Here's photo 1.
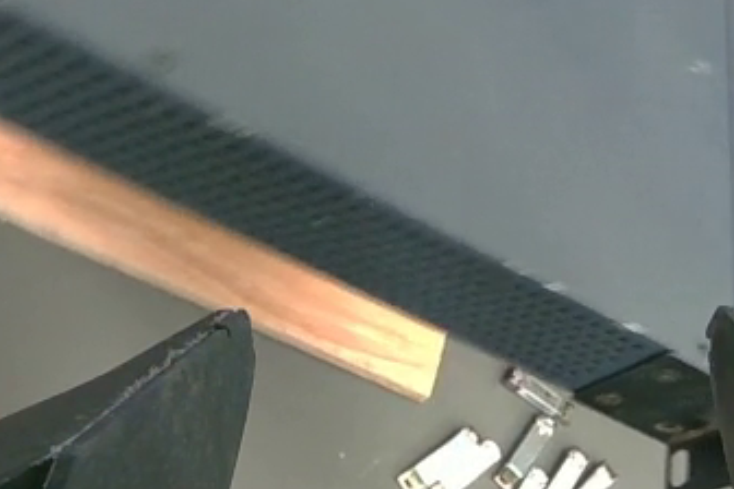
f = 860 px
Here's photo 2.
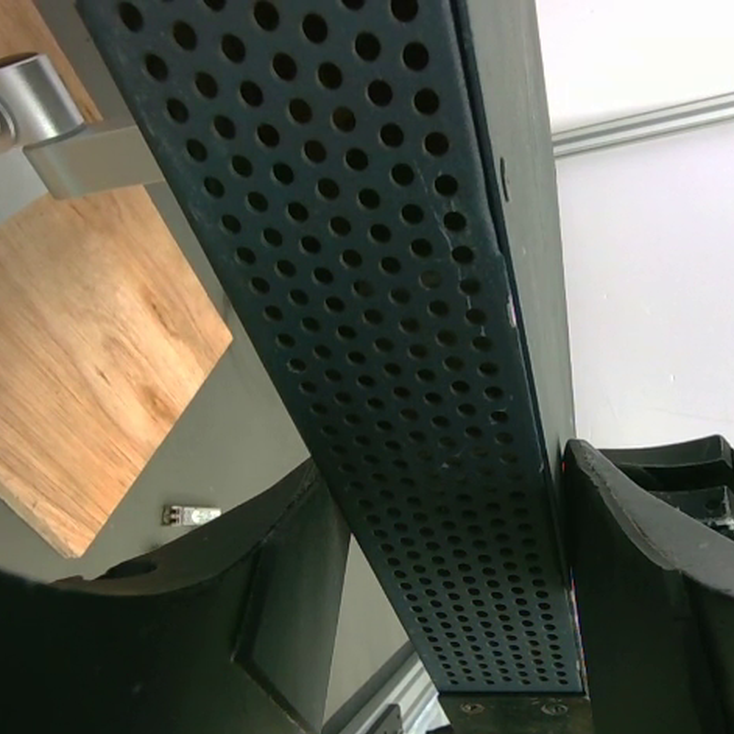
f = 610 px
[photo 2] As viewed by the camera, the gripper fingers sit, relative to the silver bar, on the right.
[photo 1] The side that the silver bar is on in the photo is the right.
